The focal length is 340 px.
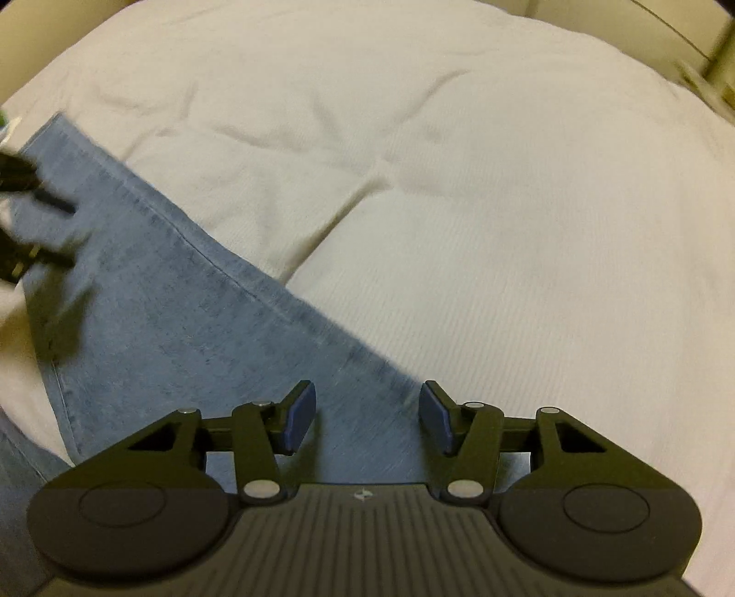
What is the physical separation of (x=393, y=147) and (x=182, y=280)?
0.709 feet

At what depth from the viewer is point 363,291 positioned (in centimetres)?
22.5

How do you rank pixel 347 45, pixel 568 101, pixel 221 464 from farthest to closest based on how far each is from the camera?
pixel 347 45 > pixel 568 101 > pixel 221 464

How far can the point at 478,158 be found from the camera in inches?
10.32

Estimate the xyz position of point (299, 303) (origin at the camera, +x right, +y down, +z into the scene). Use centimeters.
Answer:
(-4.4, -0.7, 21.3)

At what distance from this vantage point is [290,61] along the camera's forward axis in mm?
355

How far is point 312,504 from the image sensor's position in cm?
5.2

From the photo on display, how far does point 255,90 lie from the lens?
331mm

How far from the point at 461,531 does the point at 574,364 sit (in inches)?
6.81

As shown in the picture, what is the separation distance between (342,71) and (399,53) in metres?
0.10

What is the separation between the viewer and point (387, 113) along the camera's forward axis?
1.020ft

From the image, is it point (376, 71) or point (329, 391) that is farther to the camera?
point (376, 71)

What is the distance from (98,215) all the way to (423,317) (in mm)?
334

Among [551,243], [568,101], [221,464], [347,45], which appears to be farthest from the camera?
[347,45]

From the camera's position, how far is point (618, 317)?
187mm

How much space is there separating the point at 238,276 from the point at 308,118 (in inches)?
7.68

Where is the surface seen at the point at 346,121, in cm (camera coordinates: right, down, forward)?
(-2.3, -19.3, 30.6)

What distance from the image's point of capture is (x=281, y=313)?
213 mm

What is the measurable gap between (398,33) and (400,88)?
0.18 m

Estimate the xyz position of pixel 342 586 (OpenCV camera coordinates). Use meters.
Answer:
(-0.003, 0.036, 0.035)

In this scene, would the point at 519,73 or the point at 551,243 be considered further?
the point at 519,73

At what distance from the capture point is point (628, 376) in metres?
0.17

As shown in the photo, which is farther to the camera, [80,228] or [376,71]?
[376,71]
